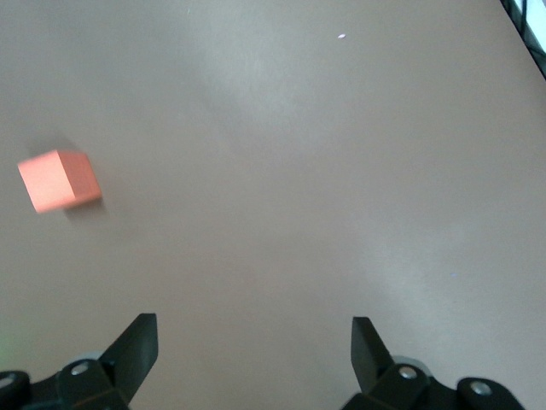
Does the pink block located at (60, 179) lie on the left-hand or right-hand side of the gripper?
left
tcp to the pink block located at (60, 179) along the approach axis, how far
In m, please. Leave out the unit.
0.265
In this wrist-cam shot, should you move up or down to point straight at the pink block located at (60, 179)?
up
